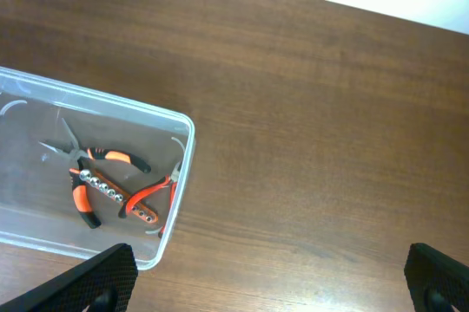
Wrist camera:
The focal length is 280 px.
Input: Gripper needs to go left or right to reach the pliers at pixel (92, 152)?
Output: left
Input: If I wanted my jaws lined up with the container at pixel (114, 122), how far would I slide sideways? A rough figure will do.
Output: left: 232 mm
Input: gripper pushed 700 mm where it points... still short of the pliers at pixel (92, 152)? Return a boolean.
Output: false
Input: With 100 mm more along my pointing direction, would I still be short of the container? Return a boolean.
Output: true
